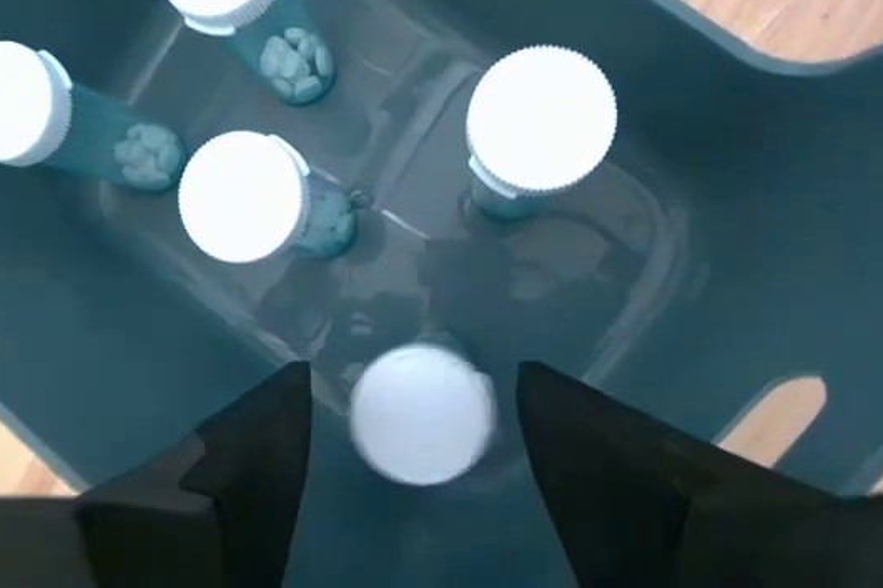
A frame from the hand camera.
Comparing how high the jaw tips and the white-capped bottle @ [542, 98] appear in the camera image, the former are lower.
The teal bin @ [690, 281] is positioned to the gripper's right.
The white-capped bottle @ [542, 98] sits 60 millimetres from the gripper's fingertips.
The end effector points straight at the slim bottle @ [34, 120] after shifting 83 millimetres left and 51 millimetres up.
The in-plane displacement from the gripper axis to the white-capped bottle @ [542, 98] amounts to 22 millimetres right and 55 millimetres up.
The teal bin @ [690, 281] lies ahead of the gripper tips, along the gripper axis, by 44 millimetres.
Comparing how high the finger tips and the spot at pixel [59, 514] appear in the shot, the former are higher.
